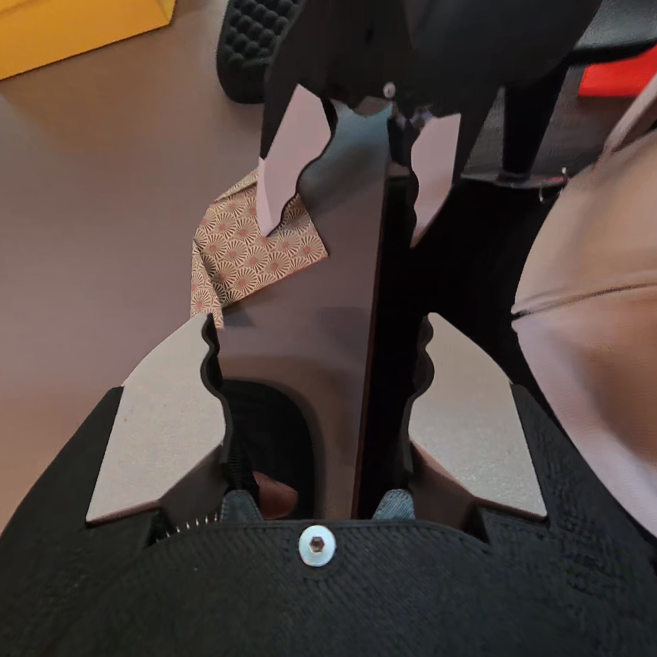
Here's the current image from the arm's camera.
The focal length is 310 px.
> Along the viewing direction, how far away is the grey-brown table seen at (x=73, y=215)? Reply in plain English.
Relative to the camera, the grey-brown table seen at (x=73, y=215) sits at a depth of 277 mm.
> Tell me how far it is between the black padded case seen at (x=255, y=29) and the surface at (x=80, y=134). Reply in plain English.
A straight line from the black padded case seen at (x=255, y=29) to the surface at (x=80, y=134) would be 204 mm long.
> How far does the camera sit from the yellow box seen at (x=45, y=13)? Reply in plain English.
Along the camera's viewing axis, the yellow box seen at (x=45, y=13) is 313 mm out.
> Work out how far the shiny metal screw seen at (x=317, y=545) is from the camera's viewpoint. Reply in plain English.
The camera sees the shiny metal screw seen at (x=317, y=545) at a depth of 51 mm.
